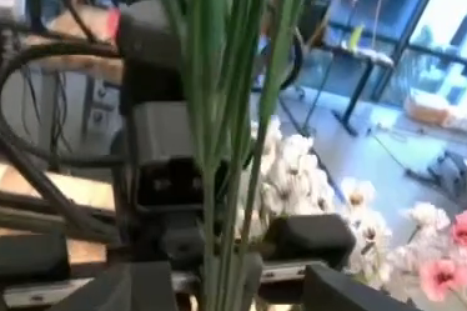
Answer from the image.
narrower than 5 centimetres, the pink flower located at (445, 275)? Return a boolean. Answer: true
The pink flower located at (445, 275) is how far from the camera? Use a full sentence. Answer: Along the camera's viewing axis, the pink flower located at (445, 275) is 11.4 inches out.
